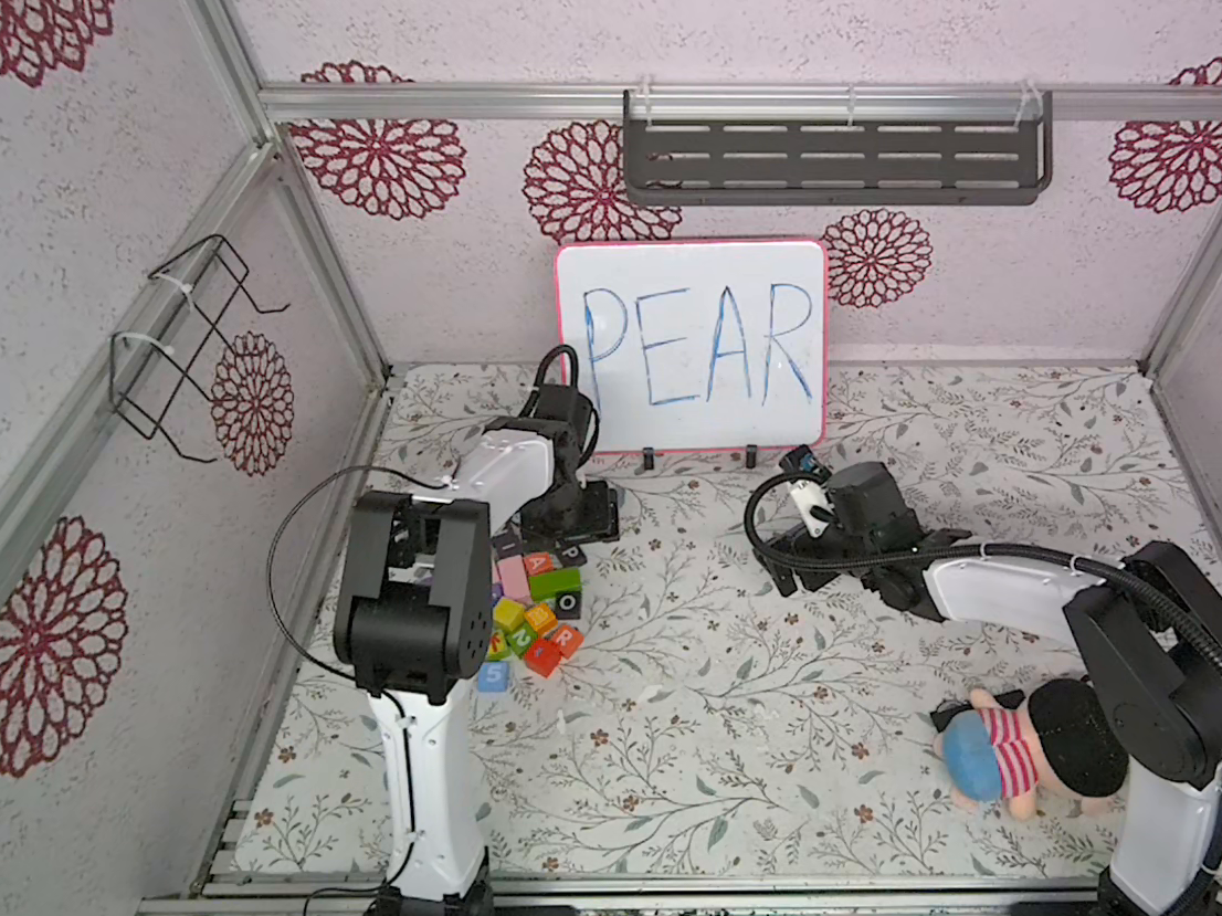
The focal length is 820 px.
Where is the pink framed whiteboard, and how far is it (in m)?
(683, 347), 1.070 m
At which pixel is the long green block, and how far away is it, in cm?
(545, 586), 99.5 cm
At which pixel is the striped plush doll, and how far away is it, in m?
(1045, 748), 0.806 m
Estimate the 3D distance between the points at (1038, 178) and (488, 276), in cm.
72.8
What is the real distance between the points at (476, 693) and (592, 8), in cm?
75.8
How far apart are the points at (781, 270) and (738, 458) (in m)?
0.258
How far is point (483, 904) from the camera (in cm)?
67.7
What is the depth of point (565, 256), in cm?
104.2
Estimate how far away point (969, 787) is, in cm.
81.1
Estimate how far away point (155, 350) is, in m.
0.754
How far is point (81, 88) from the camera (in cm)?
70.8
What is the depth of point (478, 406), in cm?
119.4
